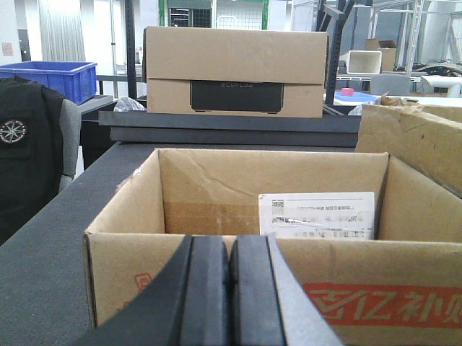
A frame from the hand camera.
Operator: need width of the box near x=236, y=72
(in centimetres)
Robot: 21.8 cm
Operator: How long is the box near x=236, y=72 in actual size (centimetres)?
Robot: 47.7 cm
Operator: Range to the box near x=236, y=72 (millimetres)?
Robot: 950 mm
